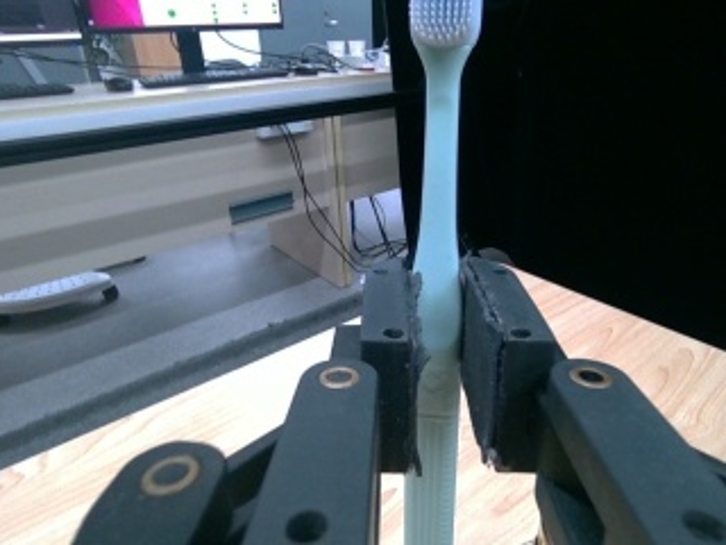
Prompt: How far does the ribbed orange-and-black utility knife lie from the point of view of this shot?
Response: no ribbed orange-and-black utility knife visible

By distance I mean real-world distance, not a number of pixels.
Prompt: Report the point-to-point distance between the spot at [114, 171] and the spot at [264, 253].
Response: 34.3 inches

Prompt: Where in the image do you see the pale toothbrush, and how far from the camera (in inches)?
Response: [439, 216], 3.8 inches

